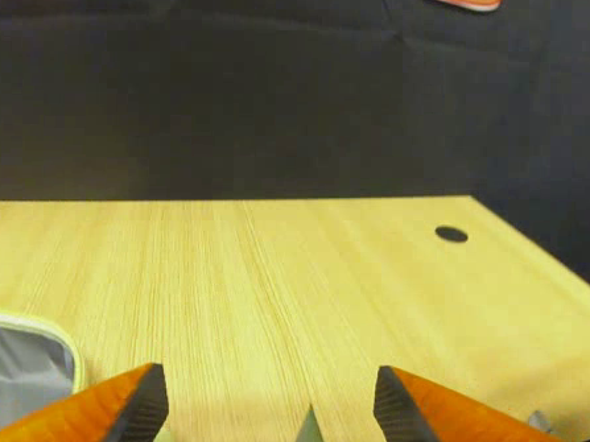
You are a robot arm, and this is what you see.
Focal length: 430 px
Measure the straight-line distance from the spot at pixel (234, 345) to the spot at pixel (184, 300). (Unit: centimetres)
8.9 cm
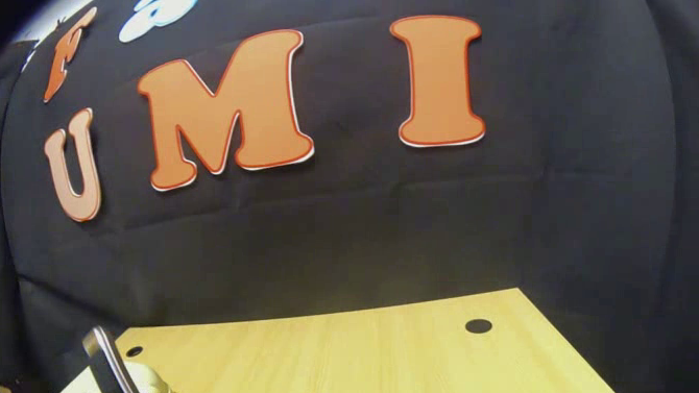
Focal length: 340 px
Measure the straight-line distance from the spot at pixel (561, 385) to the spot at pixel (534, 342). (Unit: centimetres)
13.1 cm
